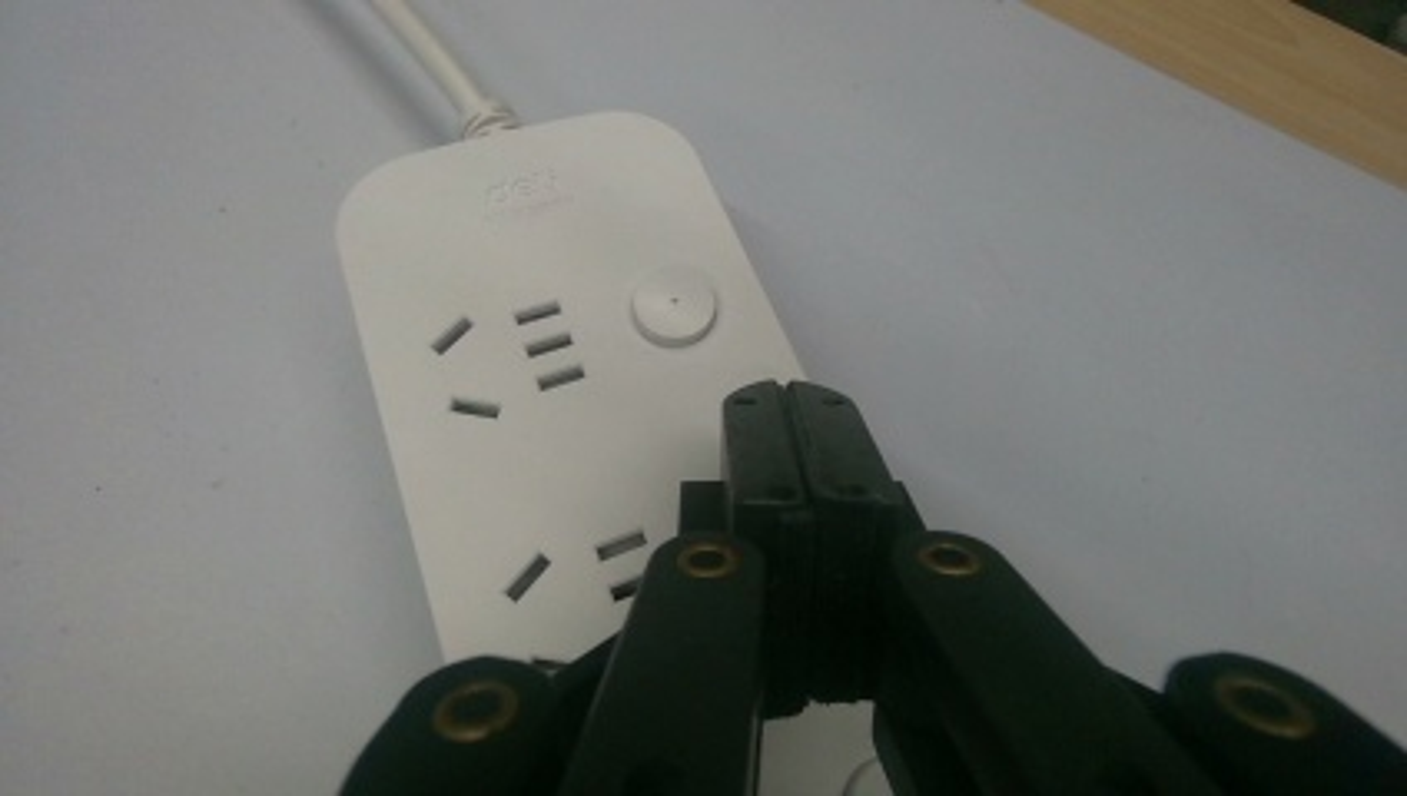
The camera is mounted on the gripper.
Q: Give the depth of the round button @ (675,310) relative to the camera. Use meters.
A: 0.120m
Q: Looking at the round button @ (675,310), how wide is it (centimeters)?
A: 1.4cm
